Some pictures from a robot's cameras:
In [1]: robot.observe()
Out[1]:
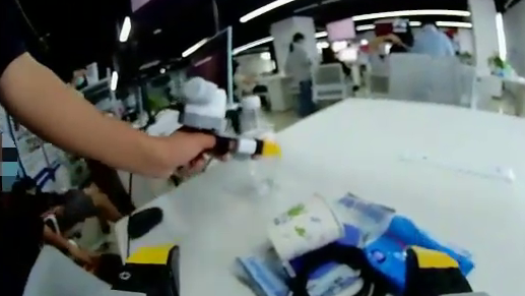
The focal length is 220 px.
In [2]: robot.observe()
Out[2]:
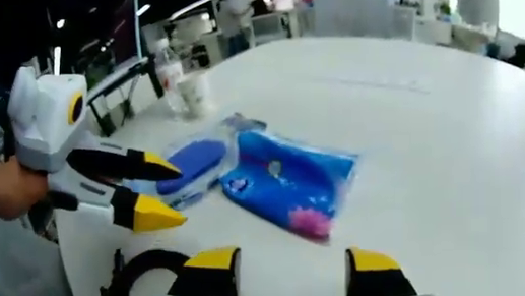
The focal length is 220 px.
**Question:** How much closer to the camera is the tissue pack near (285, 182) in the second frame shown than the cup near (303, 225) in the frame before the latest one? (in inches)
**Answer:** 1.3

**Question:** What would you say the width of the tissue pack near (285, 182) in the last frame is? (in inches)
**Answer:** 3.0

